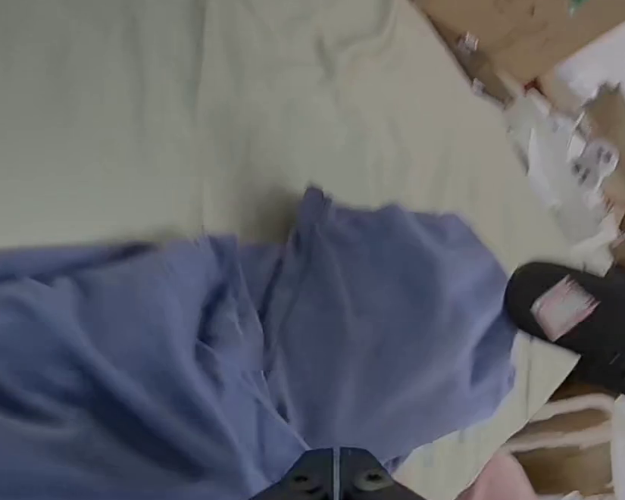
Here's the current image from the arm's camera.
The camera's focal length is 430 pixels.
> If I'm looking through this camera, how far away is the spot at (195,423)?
14.0 cm
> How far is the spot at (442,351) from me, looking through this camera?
20.0 cm
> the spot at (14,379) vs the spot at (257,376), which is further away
the spot at (257,376)
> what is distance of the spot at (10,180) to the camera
14.7 cm
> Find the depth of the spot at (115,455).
12.4 cm
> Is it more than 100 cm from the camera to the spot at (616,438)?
no
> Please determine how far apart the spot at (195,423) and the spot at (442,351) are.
12.2 cm
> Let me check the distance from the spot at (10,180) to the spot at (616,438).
88.4 cm
